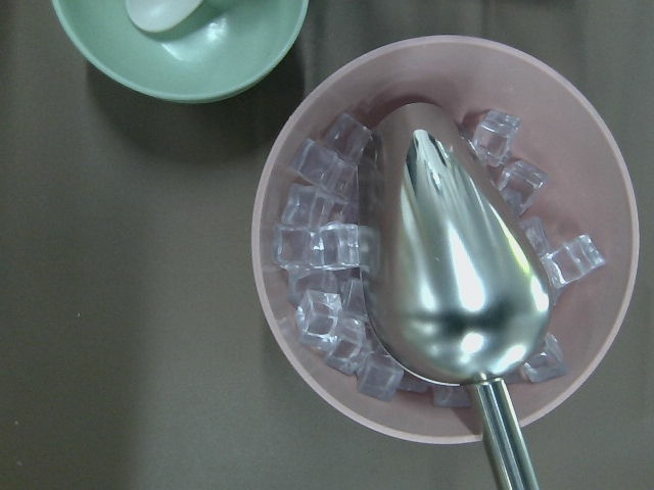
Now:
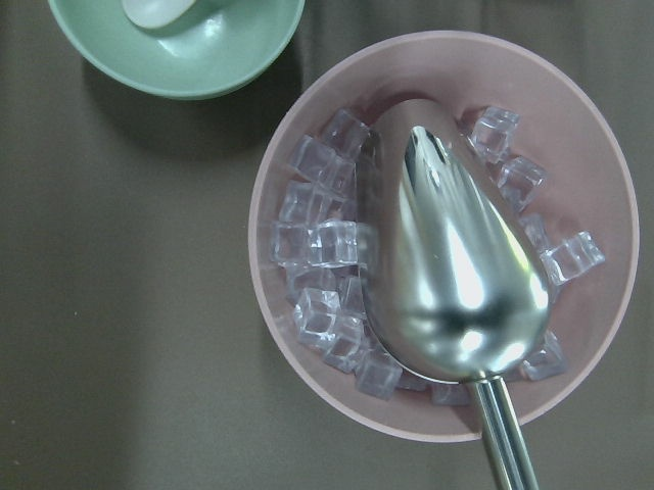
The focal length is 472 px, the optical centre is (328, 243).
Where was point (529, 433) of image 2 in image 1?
[530, 434]
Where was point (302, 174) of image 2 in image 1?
[305, 177]
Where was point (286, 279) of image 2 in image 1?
[288, 281]
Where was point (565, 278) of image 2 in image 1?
[566, 281]
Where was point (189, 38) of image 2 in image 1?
[192, 41]
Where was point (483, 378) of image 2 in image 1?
[484, 380]
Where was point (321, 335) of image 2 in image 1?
[323, 337]
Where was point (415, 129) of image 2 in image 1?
[416, 132]
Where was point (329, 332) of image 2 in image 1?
[331, 334]
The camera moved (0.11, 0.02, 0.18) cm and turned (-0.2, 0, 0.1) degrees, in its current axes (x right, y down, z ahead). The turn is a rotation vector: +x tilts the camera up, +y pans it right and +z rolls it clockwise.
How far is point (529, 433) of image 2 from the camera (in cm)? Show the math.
Same point in image 1: (530, 434)
Lens distortion: small
Without the rotation = (530, 434) rotated by (0.2, 0, -0.1) degrees = (530, 432)
Shift in x = 530 - 529 = 1 px, too small to triangulate
Depth ≈ 34.0 cm
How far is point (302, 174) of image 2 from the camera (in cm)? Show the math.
Same point in image 1: (305, 177)
Lens distortion: small
Without the rotation = (305, 177) rotated by (0.2, 0, -0.1) degrees = (305, 175)
Shift in x = 305 - 302 = 3 px, too small to triangulate
Depth ≈ 26.3 cm
